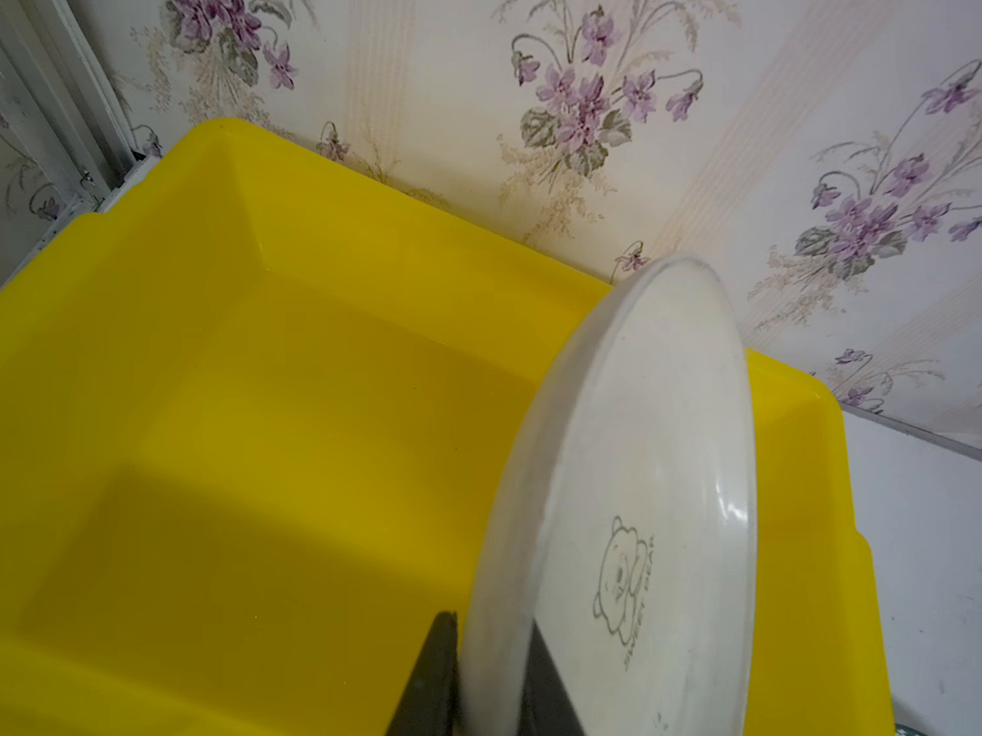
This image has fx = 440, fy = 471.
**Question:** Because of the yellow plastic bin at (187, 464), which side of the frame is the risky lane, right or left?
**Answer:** left

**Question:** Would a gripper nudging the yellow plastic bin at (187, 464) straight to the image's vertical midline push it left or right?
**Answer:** right

